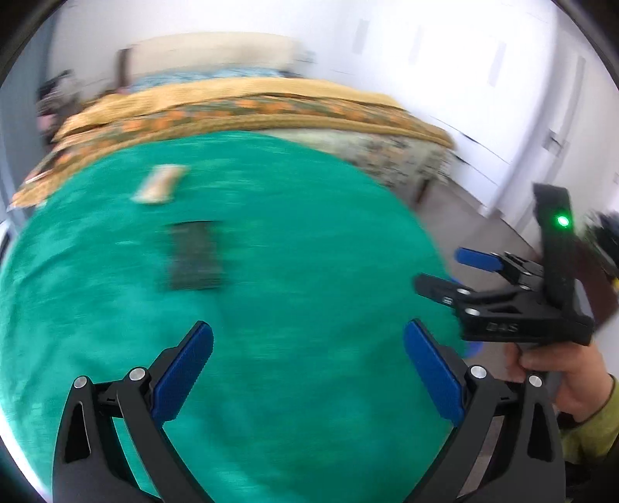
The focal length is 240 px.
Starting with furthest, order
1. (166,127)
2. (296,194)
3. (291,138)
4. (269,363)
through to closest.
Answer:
(291,138) > (166,127) > (296,194) > (269,363)

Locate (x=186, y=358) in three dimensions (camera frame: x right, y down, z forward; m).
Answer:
(-0.049, 0.040, 0.080)

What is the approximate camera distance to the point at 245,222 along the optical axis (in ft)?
0.84

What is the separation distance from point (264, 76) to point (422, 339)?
2193 millimetres

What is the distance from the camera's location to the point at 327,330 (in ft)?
0.60

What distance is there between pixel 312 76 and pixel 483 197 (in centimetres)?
231.2

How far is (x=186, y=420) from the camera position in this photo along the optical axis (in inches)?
4.40

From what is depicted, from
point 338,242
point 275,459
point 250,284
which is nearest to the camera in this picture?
point 275,459

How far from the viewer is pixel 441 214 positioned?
1358 millimetres

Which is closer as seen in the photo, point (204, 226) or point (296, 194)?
point (204, 226)

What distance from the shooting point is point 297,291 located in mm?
204

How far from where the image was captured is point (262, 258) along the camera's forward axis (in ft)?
0.73

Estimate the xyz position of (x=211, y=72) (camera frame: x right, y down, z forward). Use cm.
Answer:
(-84.6, -162.5, 144.5)

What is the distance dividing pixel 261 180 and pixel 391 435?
33.8 centimetres

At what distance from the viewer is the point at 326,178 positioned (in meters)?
0.37

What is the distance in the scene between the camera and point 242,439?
0.11 metres

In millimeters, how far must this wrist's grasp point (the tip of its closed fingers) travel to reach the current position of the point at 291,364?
50

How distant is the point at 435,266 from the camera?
26.5cm

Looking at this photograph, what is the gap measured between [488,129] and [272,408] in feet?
6.93

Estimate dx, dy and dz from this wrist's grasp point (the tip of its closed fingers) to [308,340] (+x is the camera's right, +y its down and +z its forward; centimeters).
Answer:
(0.0, 2.7, 4.3)

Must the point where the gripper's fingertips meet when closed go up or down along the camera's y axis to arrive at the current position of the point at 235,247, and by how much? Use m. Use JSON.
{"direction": "up", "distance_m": 0.047}

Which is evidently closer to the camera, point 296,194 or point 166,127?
point 296,194

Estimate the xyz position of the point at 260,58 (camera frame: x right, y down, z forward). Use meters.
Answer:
(-0.469, -1.965, 1.663)

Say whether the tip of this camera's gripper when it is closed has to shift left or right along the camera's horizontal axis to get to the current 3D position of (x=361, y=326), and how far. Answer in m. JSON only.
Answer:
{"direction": "right", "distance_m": 0.044}

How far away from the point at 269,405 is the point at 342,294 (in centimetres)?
11.7

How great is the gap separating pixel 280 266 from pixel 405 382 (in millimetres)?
151

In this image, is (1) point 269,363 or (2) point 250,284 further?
(2) point 250,284
